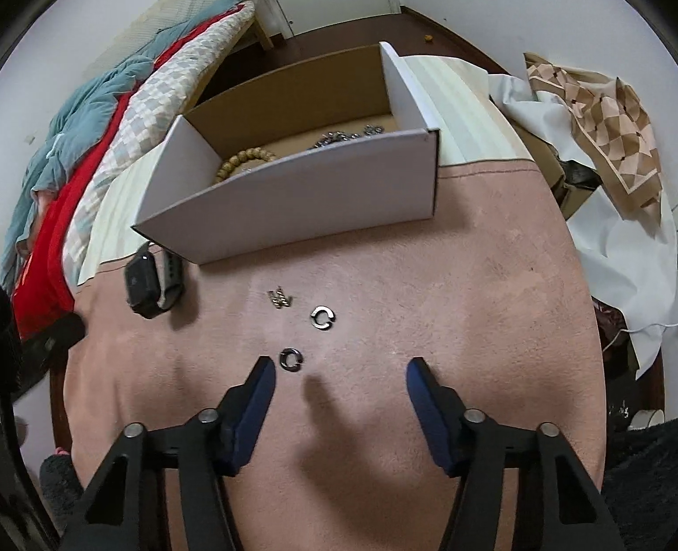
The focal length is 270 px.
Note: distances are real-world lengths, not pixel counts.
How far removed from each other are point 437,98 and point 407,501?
0.994 ft

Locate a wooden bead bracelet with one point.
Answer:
(240, 159)

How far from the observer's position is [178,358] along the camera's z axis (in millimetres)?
170

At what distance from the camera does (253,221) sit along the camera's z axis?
5.89 inches

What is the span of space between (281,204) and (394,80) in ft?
0.36

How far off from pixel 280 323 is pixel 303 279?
30mm

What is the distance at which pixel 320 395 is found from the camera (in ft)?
0.45

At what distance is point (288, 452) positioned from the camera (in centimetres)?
12.9

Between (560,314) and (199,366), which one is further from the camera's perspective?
(199,366)

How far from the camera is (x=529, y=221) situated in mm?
140

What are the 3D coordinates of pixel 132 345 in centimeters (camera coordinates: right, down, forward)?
(-18.9, 6.0, 18.9)

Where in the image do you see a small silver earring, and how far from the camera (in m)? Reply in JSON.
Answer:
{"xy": [281, 298], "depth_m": 0.162}

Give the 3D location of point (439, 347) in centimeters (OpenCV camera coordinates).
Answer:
(5.2, 3.7, 13.1)

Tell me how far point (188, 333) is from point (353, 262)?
0.425 ft

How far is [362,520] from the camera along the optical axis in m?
0.10

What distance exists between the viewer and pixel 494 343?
0.404ft

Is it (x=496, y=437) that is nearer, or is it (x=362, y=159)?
(x=496, y=437)

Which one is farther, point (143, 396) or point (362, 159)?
point (143, 396)

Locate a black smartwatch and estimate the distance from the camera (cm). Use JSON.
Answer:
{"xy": [151, 280], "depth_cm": 15.0}

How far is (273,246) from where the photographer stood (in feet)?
0.58

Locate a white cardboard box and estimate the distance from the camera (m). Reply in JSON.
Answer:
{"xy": [299, 191], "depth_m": 0.130}
